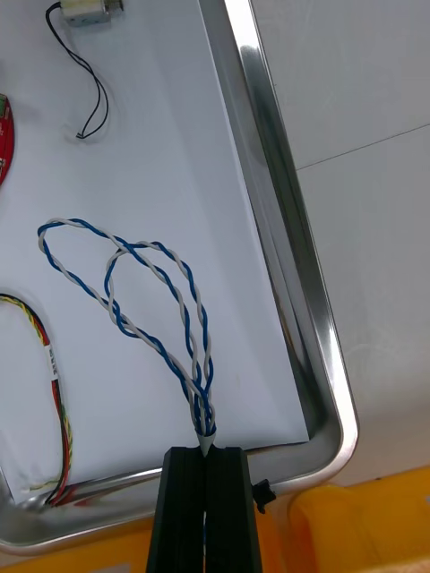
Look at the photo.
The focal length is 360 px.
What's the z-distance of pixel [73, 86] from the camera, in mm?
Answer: 181 mm
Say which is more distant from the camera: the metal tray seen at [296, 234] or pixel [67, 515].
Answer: pixel [67, 515]
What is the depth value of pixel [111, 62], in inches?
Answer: 7.0 in
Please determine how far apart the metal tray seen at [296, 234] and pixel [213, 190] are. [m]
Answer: 0.053 m
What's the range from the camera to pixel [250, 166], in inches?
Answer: 7.3 in
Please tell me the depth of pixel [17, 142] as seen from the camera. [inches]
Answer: 7.4 in
